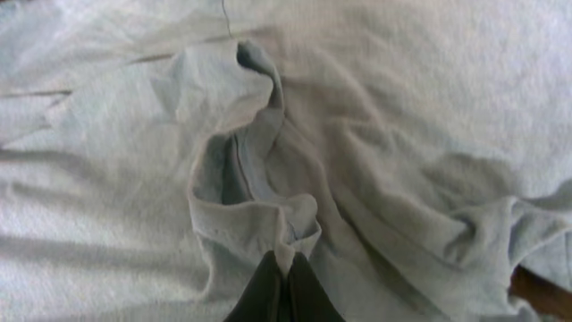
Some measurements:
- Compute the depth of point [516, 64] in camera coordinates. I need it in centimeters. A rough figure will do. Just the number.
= 15
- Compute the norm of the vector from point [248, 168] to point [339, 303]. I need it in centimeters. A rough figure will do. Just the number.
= 7
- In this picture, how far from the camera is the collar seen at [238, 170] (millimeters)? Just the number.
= 131
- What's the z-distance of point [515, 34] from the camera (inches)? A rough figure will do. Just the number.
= 6
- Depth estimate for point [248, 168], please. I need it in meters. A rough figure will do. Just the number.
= 0.13
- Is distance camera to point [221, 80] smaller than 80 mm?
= No
